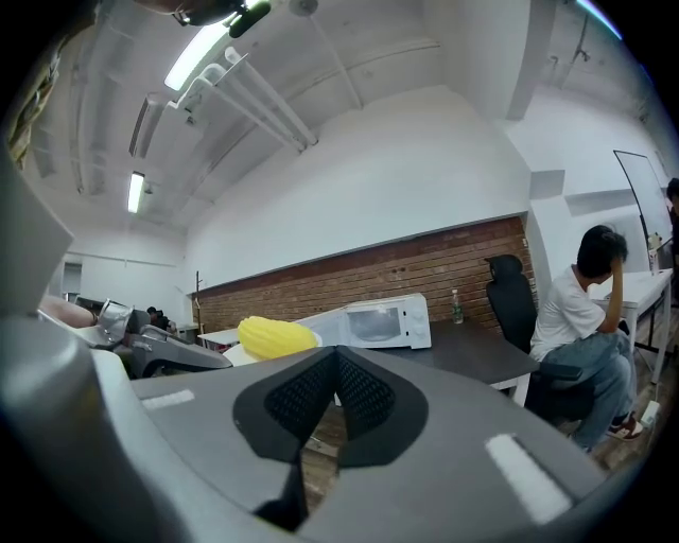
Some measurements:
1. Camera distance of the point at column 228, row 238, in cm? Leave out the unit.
209
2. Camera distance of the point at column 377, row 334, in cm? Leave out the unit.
82
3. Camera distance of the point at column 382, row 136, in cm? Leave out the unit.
123
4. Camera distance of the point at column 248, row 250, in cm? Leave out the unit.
183
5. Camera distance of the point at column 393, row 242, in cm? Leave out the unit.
121
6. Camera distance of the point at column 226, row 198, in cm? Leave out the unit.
228
